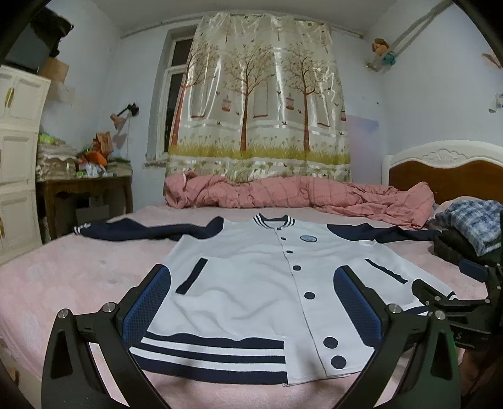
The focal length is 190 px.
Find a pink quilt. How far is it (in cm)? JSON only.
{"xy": [409, 208], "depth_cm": 75.2}
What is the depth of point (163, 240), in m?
0.550
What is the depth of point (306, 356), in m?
0.159
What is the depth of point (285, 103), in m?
1.320
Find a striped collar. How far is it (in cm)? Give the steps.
Position in the image: (259, 219)
Opposite edges: (253, 220), (294, 222)
Size in pixels = sqrt((294 - 253)^2 + (222 - 220)^2) = 41 px
Actual size: about 17.5 cm
Depth = focal length * actual size / size in pixels = 190 * 17.5 / 41 = 81.1 cm
